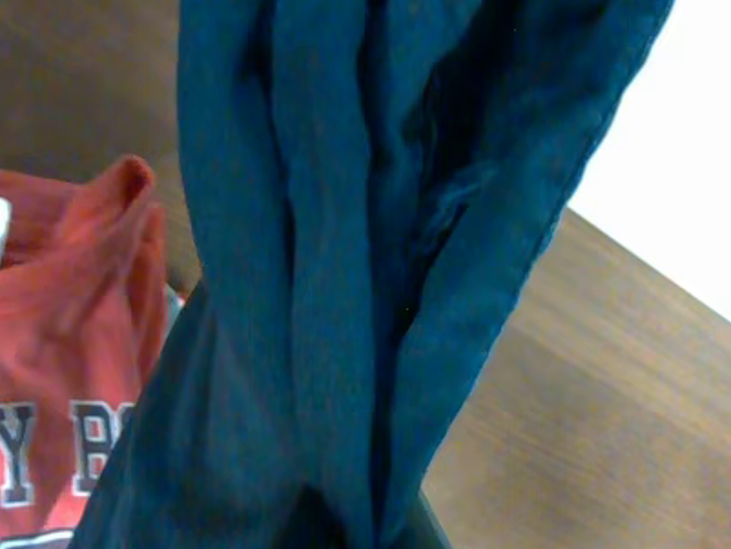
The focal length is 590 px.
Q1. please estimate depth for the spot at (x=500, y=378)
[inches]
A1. Depth: 20.8 in.

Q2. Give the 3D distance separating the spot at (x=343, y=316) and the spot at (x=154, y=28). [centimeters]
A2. My estimate is 46.2 cm.

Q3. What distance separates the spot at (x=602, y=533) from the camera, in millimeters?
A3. It's roughly 540 mm from the lens.

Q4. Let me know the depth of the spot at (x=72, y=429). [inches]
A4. 10.8 in from the camera.

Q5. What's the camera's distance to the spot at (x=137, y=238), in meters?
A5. Around 0.312 m.

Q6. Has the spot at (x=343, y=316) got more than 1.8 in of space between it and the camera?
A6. Yes

